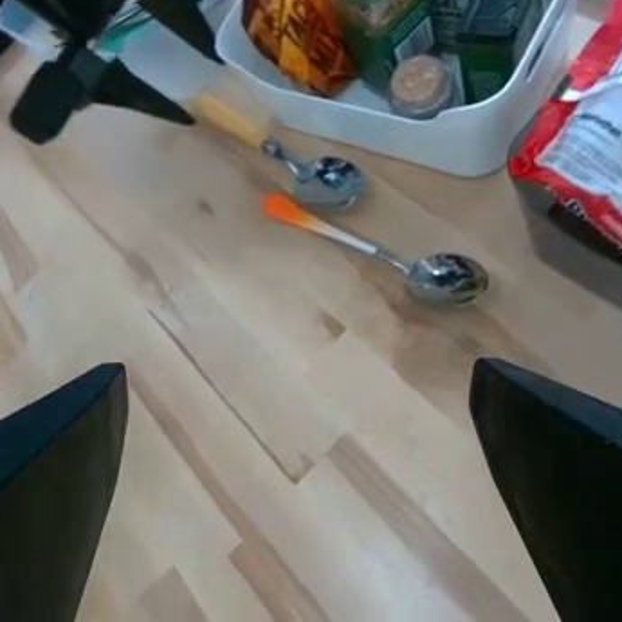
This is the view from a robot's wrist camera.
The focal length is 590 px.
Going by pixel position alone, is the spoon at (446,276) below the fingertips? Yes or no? No.
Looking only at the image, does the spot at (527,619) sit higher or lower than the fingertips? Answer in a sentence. In the image, the spot at (527,619) appears lower than the fingertips.
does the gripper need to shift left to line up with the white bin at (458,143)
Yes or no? No
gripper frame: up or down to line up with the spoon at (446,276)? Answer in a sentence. In the tool frame, pointing straight at the spoon at (446,276) requires the gripper to move down.
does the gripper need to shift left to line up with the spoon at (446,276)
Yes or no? No
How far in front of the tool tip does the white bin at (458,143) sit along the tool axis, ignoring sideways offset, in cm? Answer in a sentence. Measured along the approach axis, the fingertips are short of the white bin at (458,143) by 24.1 centimeters.
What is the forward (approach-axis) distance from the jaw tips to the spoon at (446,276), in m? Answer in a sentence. Depth-wise, along the approach, the spoon at (446,276) lies in front of the fingers by 0.211 meters.
